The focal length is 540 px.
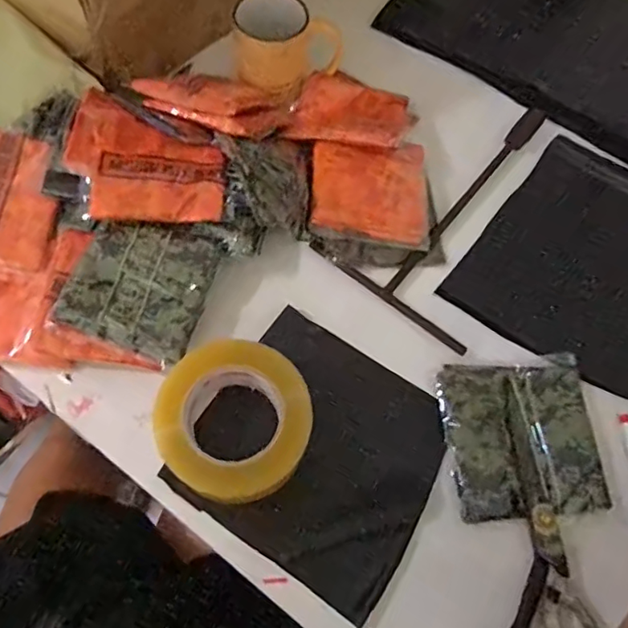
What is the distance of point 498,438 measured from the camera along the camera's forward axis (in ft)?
1.548

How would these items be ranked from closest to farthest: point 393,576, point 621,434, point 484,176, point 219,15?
point 393,576
point 621,434
point 484,176
point 219,15

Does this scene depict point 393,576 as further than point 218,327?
No

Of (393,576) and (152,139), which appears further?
(152,139)

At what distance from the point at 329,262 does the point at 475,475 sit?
234 millimetres

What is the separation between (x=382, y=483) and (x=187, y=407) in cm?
17.6

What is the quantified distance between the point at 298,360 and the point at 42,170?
30.3cm

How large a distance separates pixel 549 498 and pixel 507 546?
5.3 cm

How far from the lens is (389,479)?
46.2 cm

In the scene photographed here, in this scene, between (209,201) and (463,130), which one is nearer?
(209,201)

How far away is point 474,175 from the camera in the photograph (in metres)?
0.596

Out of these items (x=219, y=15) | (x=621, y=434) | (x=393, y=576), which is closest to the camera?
(x=393, y=576)

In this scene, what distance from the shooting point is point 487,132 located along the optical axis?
2.046ft

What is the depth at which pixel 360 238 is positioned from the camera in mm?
534

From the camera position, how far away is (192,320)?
484mm

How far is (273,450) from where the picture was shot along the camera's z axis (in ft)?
1.408

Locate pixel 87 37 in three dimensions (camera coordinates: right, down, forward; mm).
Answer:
(-241, -294, 552)

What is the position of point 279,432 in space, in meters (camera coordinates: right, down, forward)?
(-0.028, 0.094, 0.431)

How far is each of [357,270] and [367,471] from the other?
0.624ft

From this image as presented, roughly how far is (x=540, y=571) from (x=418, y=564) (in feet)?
0.300

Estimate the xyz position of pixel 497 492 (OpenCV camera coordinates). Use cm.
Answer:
(14.9, 14.6, 45.5)

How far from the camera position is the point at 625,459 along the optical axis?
477 millimetres

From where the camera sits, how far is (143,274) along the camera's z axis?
486 mm
